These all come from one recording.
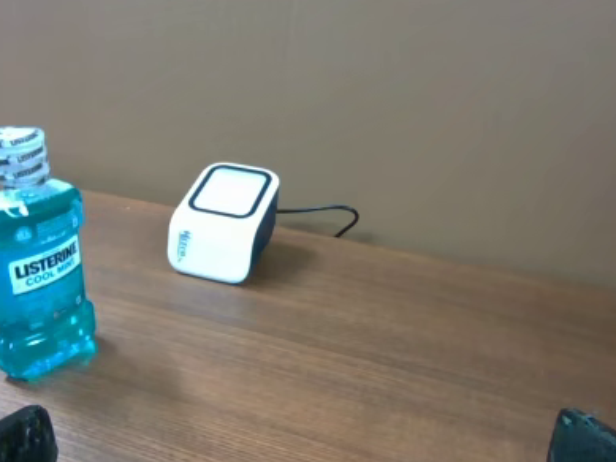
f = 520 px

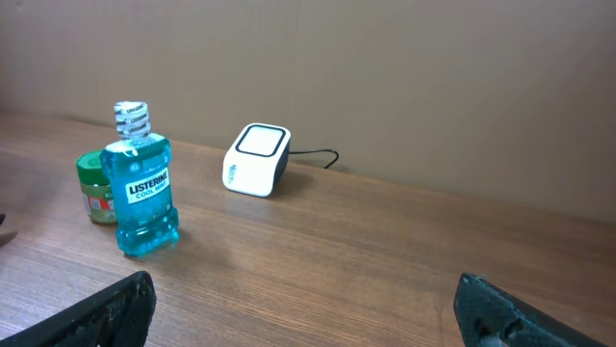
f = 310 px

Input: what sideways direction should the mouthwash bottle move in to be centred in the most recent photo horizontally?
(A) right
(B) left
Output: (A) right
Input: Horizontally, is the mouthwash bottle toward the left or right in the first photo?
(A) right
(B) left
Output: (B) left
